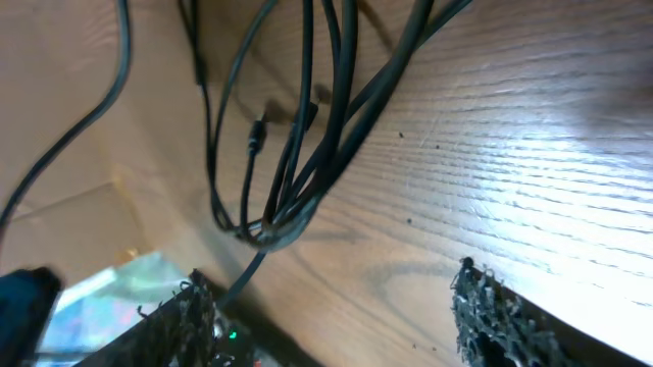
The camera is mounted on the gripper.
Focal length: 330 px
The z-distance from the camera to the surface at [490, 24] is five inches.
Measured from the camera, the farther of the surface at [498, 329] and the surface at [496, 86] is the surface at [496, 86].
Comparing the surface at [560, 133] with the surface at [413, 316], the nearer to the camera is the surface at [560, 133].
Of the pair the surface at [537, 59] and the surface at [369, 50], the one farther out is the surface at [369, 50].
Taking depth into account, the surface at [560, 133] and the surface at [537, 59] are one inch apart.
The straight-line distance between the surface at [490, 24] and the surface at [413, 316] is seven inches.
